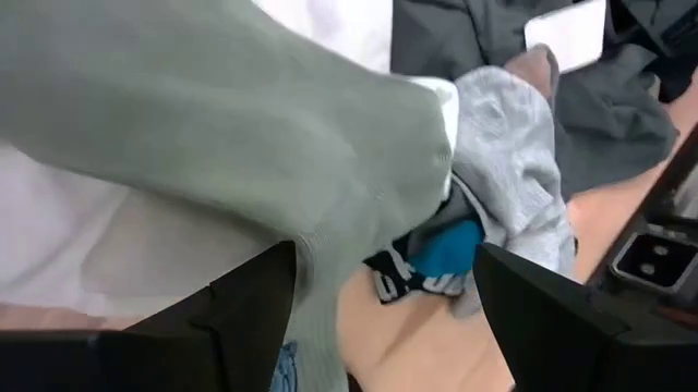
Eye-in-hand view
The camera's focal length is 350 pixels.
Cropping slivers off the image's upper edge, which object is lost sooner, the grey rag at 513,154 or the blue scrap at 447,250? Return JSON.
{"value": "the grey rag"}
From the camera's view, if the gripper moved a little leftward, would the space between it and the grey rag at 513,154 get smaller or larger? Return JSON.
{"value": "larger"}
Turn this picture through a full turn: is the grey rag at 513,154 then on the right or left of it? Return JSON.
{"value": "right"}
